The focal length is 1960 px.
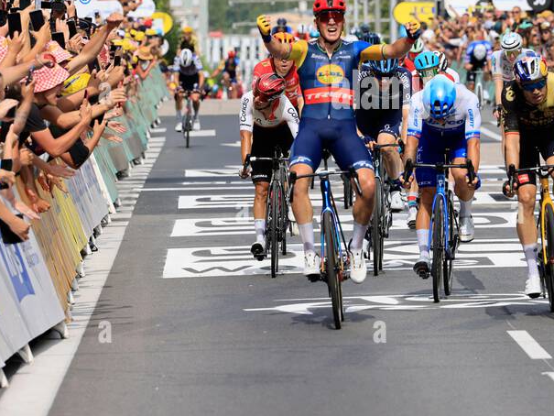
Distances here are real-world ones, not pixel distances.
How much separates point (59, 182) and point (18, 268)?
12.6 feet

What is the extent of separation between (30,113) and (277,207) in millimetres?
2742

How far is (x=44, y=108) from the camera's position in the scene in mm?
15515

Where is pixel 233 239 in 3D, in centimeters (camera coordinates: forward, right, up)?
(2020, -45, -32)

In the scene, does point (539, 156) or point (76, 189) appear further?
point (76, 189)

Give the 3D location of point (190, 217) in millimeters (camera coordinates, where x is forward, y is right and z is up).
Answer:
(23011, -1006, -111)

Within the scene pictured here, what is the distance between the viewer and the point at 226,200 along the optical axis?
25442mm

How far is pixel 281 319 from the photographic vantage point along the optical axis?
13875 mm

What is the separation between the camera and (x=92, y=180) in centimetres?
2150

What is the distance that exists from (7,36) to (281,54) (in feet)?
8.49

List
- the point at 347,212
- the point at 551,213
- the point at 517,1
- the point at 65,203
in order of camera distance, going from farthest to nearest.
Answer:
the point at 517,1, the point at 347,212, the point at 65,203, the point at 551,213

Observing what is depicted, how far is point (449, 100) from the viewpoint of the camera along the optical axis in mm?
14931

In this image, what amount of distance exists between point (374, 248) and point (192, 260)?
231cm

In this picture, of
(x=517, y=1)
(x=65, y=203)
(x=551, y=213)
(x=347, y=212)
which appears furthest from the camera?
(x=517, y=1)

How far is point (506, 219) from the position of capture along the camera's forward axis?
21819mm

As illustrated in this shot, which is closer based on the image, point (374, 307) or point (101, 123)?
point (374, 307)

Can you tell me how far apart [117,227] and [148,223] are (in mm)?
615

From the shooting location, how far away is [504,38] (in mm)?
16288

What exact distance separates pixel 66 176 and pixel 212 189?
472 inches

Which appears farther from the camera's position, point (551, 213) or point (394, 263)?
point (394, 263)

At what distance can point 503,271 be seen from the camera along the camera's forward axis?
656 inches

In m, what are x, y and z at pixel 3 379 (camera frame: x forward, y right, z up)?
(11.15, -1.54, -0.96)

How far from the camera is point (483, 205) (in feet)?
77.6
